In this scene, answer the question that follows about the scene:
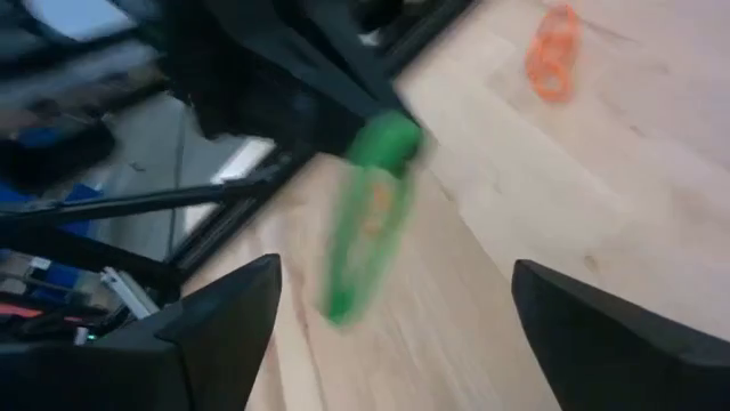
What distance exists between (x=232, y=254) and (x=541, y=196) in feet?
1.375

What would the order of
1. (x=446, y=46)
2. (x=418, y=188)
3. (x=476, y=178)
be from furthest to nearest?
1. (x=446, y=46)
2. (x=418, y=188)
3. (x=476, y=178)

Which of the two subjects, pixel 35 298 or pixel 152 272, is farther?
pixel 35 298

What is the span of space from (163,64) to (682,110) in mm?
301

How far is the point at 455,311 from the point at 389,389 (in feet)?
0.266

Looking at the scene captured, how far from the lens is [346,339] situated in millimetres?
336

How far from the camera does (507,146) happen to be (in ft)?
1.035

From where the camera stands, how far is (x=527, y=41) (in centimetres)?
35.2

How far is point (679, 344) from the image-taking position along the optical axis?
0.061 m

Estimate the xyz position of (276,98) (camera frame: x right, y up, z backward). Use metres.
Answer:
(-0.029, 0.036, -0.121)

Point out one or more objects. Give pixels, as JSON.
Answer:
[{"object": "thin green rubber band", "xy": [367, 217]}]

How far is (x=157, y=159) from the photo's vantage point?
146.46 inches

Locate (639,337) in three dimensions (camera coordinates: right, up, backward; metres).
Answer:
(0.048, -0.023, -0.064)

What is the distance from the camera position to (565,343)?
0.273ft

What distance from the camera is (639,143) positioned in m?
0.249

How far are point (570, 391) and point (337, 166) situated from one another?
1.311 ft

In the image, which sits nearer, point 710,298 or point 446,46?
point 710,298

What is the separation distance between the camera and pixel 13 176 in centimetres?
12.1
